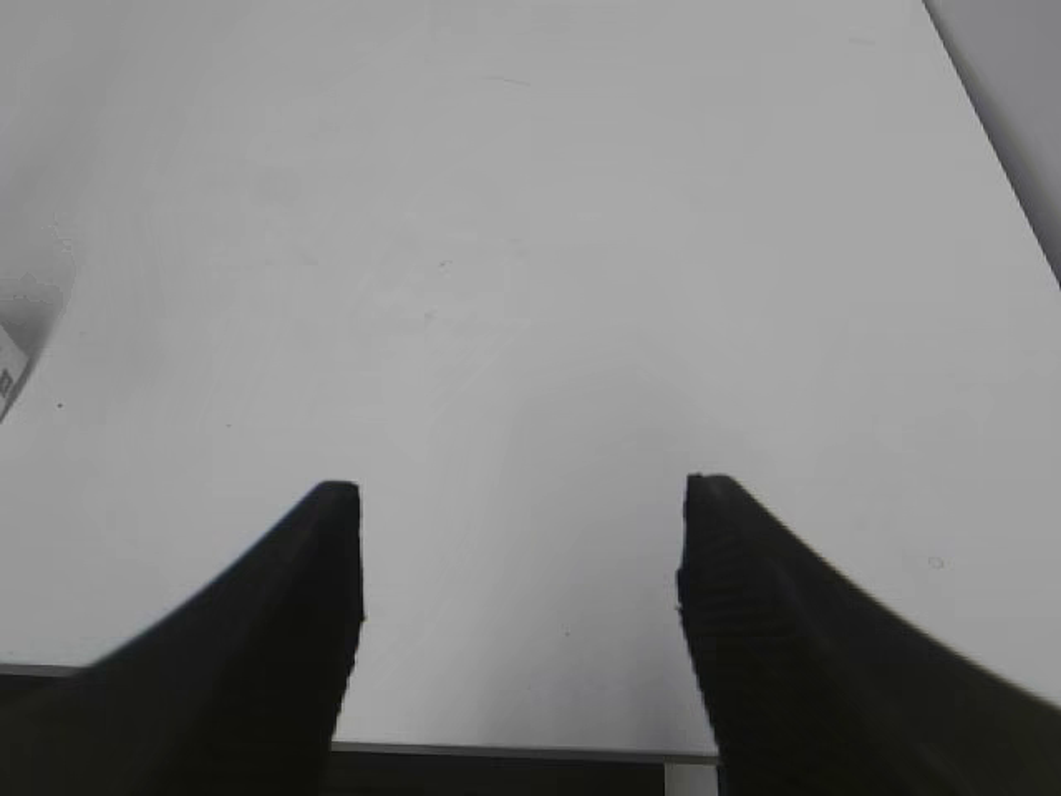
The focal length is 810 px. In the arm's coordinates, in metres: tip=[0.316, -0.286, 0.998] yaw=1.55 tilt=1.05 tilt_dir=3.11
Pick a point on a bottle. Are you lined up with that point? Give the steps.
Bottle: at (12, 375)
Spot straight below the gripper: (509, 790)
Offset right in the image ≈ -0.240 m
Offset up in the image ≈ 0.183 m
Image right, in the arm's axes = (cos(yaw), sin(yaw)) = (cos(1.55), sin(1.55)) = (0.021, 1.000)
Image up, in the arm's axes = (-sin(yaw), cos(yaw)) = (-1.000, 0.021)
Move = offset right × image right + offset up × image up = -0.240 × (0.021, 1.000) + 0.183 × (-1.000, 0.021) = (-0.188, -0.236) m
Target = tip + move = (0.316, -0.286) + (-0.188, -0.236) = (0.128, -0.522) m
Distance to move = √((-0.188)² + (-0.236)²) = 0.302 m
Lined up (within 0.02 m)? 0.302 ≥ 0.02, so no
